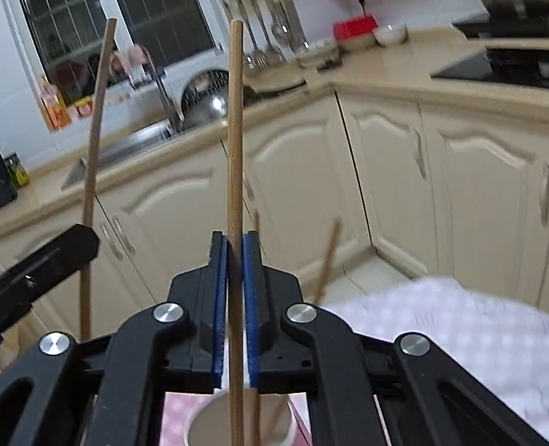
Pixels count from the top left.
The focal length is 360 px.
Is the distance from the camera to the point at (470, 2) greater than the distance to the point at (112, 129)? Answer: no
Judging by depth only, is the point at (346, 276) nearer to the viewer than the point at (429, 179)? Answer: no
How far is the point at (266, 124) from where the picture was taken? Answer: Around 114.4 cm.
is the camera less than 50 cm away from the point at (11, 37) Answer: no
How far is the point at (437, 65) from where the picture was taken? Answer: I'd estimate 91.8 cm.
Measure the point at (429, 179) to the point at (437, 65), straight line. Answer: About 33.2 cm apart.
